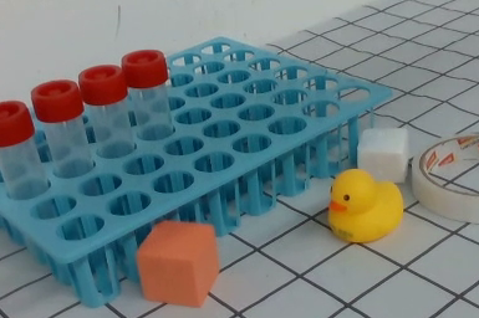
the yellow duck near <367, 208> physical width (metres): 0.048
